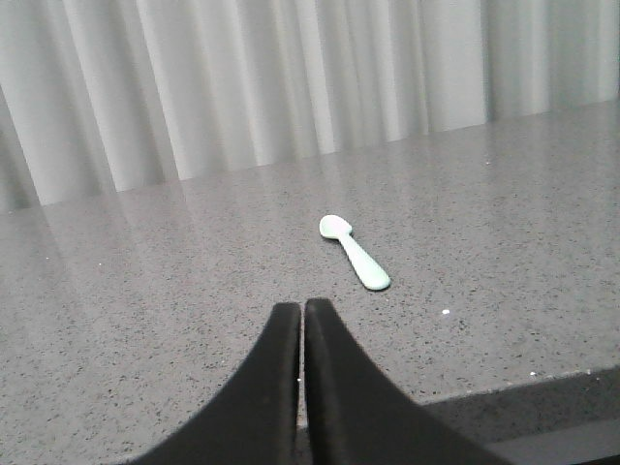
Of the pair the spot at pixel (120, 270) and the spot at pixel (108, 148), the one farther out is the spot at pixel (108, 148).
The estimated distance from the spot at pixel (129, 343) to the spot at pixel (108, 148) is 57 cm.
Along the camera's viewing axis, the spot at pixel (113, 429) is 30 cm out.
